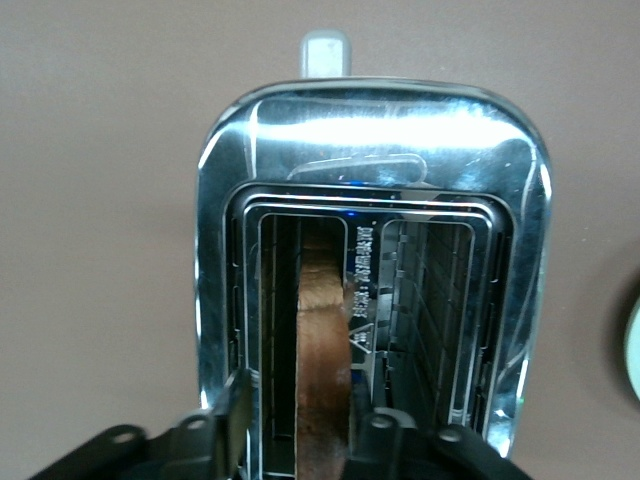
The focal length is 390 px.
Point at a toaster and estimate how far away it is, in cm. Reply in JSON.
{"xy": [423, 177], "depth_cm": 15.0}
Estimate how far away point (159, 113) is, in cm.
33.6
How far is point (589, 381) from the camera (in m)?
0.357
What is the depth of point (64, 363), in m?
0.404
